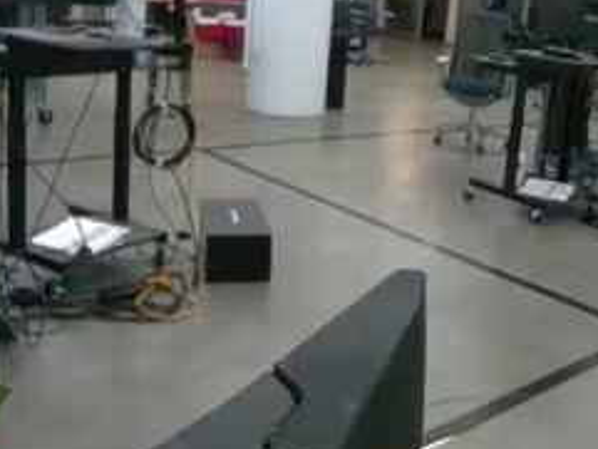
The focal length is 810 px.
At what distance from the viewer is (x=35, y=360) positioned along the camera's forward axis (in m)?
2.759

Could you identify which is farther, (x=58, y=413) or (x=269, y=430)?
(x=58, y=413)

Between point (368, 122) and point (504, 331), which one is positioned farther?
point (368, 122)

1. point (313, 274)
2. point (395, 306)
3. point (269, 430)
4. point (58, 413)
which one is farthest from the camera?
point (313, 274)

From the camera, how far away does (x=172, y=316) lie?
303.3 cm

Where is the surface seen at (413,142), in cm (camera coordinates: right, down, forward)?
(77.2, -54.8, 532.4)

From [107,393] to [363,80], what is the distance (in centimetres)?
443.9

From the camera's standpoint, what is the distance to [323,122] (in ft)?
18.206

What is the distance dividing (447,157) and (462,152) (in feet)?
0.559

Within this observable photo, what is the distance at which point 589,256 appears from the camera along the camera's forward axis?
11.510ft

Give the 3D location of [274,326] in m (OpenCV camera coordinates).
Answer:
(-0.071, 0.355, 2.943)

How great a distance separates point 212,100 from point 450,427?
379.6 centimetres

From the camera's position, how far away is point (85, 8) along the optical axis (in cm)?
329.5

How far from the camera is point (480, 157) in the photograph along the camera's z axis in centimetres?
498.6

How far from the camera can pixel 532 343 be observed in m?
2.759

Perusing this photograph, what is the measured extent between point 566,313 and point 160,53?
1.848 metres

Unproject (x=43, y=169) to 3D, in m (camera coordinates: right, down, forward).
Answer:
(-1.203, -0.275, 4.177)

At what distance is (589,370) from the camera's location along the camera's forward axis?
2565mm

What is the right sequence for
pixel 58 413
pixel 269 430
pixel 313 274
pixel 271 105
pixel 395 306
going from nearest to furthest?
pixel 269 430, pixel 395 306, pixel 58 413, pixel 313 274, pixel 271 105

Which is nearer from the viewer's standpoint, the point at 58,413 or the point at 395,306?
the point at 395,306

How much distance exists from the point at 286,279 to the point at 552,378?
1.192 metres

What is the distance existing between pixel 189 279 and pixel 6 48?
3.543ft

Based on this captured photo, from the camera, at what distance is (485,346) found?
108.25 inches
